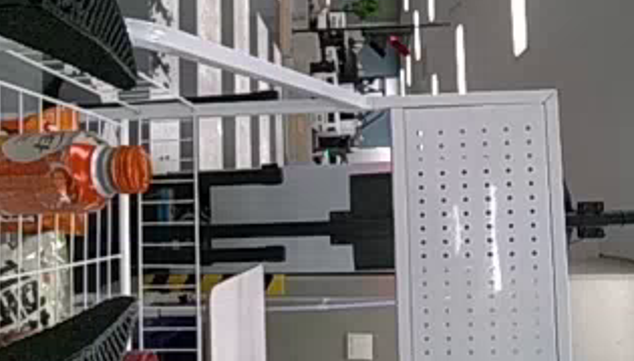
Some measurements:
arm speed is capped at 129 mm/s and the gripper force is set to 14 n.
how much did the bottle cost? i can't tell what it cost from the photo.
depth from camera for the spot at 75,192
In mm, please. 319
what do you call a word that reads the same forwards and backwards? a palindrome
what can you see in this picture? there's an orange bottle, white wire racks, a pale panel with rows of holes, black gripper fingers and some yellow and black striped tape.
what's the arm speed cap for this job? the arm speed is capped at 129 mm/s.
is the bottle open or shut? it's shut, with its cap on.
